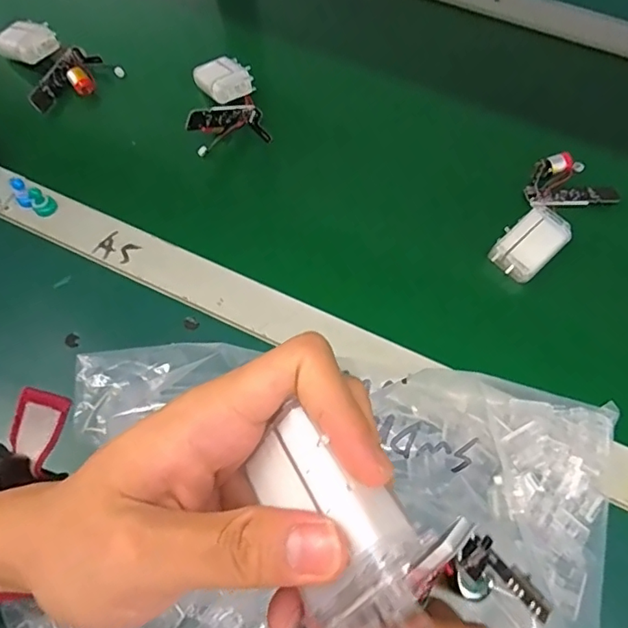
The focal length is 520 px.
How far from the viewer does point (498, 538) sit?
12.82 inches

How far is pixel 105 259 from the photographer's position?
16.86 inches

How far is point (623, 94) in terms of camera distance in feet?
1.918

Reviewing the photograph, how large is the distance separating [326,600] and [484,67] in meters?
0.630

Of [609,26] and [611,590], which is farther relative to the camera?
[609,26]

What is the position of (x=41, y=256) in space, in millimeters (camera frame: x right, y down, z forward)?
(-225, -48, 431)

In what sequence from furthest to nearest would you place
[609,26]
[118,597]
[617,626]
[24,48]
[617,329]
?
[617,329] → [609,26] → [24,48] → [617,626] → [118,597]

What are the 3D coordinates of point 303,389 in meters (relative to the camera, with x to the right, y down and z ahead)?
(-0.003, 0.022, 0.152)

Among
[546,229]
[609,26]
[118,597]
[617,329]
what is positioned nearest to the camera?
[118,597]

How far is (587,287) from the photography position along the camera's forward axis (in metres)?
0.690

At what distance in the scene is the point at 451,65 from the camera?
632mm

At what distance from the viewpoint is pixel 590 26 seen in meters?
0.562

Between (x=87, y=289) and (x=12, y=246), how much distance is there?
0.085 m

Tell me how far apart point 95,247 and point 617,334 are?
64.7cm

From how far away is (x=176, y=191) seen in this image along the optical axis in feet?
2.278

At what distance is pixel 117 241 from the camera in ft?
1.420

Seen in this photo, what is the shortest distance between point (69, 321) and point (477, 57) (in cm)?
53.3

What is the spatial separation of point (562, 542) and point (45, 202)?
1.524 ft

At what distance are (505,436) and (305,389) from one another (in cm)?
24.7

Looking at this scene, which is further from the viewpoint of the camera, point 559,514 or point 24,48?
point 24,48

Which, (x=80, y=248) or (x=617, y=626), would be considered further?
(x=80, y=248)

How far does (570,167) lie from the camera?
465 millimetres

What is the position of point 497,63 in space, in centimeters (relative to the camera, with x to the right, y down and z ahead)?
(21.3, -29.1, 60.5)
